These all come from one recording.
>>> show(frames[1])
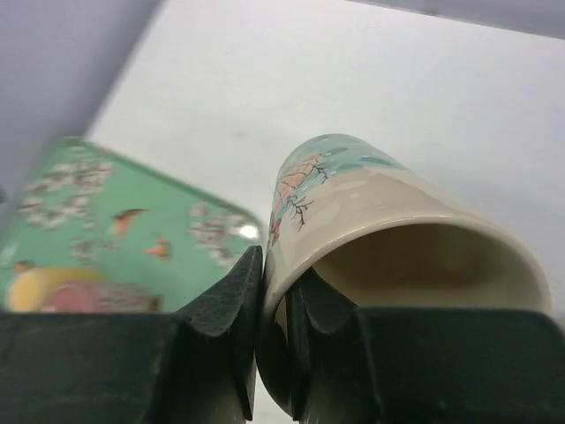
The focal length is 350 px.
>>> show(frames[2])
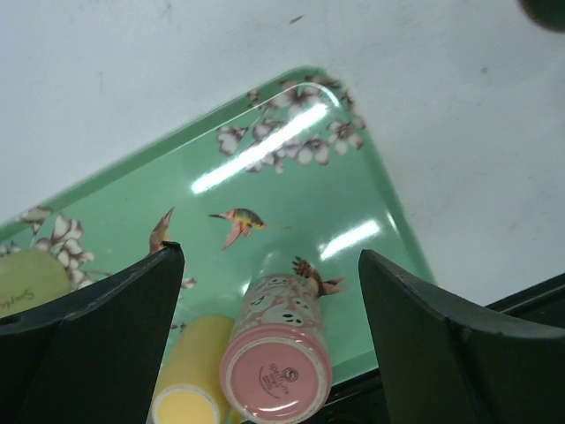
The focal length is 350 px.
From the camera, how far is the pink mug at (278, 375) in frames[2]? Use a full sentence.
In camera coordinates, the pink mug at (278, 375) in frames[2] has a depth of 26.0 cm.
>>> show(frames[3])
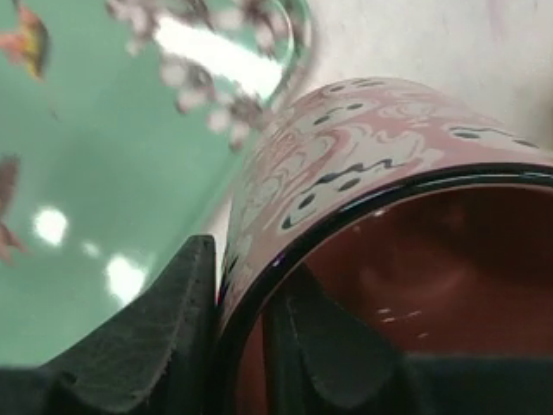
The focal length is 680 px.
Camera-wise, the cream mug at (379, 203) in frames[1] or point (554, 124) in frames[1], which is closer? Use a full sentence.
Between the cream mug at (379, 203) in frames[1] and point (554, 124) in frames[1], the one more in the foreground is the cream mug at (379, 203) in frames[1].
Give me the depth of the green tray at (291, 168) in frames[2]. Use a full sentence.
The camera is separated from the green tray at (291, 168) in frames[2] by 34.7 cm.
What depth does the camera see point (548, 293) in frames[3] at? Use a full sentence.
Looking through the camera, point (548, 293) in frames[3] is about 15.8 cm away.
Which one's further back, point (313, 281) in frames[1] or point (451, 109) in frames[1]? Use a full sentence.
Between point (313, 281) in frames[1] and point (451, 109) in frames[1], the more distant from the lens is point (451, 109) in frames[1].
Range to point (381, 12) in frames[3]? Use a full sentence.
Point (381, 12) in frames[3] is at a depth of 36.3 cm.
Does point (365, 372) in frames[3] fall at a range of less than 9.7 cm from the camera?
Yep
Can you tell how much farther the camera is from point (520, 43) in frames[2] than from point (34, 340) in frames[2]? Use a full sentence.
Behind point (34, 340) in frames[2], at a greater camera distance, sits point (520, 43) in frames[2], by 25.7 cm.
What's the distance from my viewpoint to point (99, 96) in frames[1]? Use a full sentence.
The distance from the camera to point (99, 96) in frames[1] is 67.7 cm.
